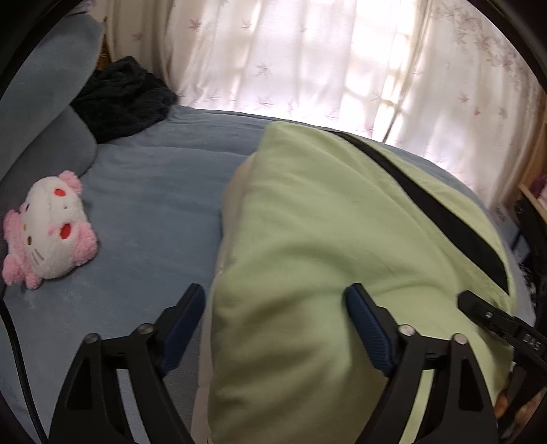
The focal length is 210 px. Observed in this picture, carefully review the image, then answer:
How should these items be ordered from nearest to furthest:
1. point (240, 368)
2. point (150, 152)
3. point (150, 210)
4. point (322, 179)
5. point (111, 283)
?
point (240, 368) < point (322, 179) < point (111, 283) < point (150, 210) < point (150, 152)

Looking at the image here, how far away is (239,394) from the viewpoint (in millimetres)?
71

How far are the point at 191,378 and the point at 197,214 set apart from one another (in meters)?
0.24

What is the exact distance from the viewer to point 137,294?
221 mm

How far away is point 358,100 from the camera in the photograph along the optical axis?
2.262ft

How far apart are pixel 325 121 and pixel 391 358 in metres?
0.90

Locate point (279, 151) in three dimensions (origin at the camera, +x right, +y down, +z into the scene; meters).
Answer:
(0.006, -0.067, 0.168)

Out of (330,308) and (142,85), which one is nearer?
(330,308)

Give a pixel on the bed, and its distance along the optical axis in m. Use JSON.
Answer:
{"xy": [154, 191], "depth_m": 0.347}

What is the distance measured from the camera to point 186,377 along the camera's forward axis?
171mm

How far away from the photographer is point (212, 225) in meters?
0.32

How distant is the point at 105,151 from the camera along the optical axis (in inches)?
17.09

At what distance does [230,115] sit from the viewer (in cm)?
70.1

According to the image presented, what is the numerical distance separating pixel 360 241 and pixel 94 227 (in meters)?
0.39

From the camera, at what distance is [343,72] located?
612mm

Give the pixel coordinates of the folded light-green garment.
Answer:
[342,239]

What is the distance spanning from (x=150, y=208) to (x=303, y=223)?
0.30m

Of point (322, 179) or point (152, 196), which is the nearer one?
point (322, 179)

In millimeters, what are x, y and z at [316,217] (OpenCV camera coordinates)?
(27, -8, 126)
